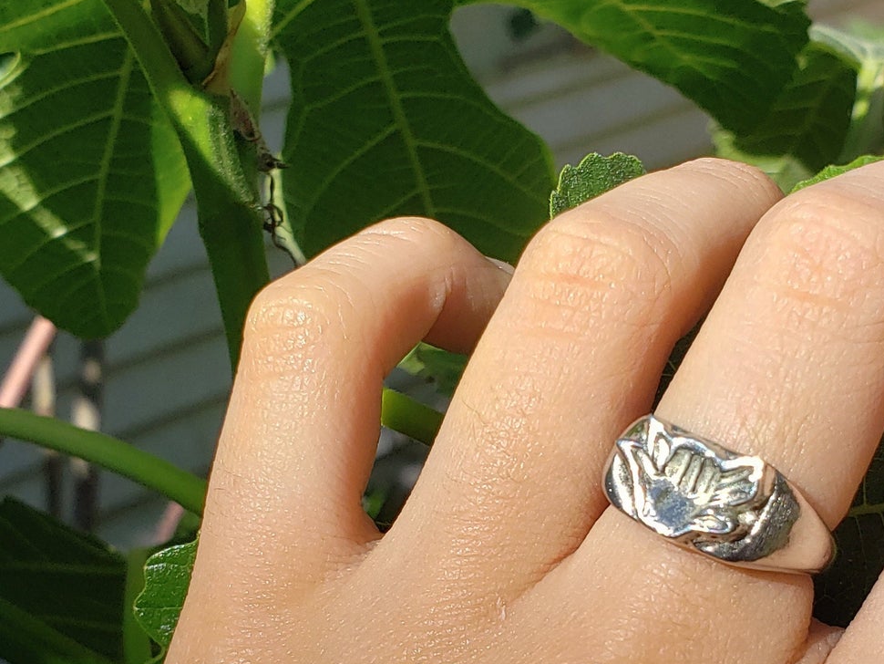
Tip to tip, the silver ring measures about 0.020 metres.
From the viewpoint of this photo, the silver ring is 0.162 metres away.
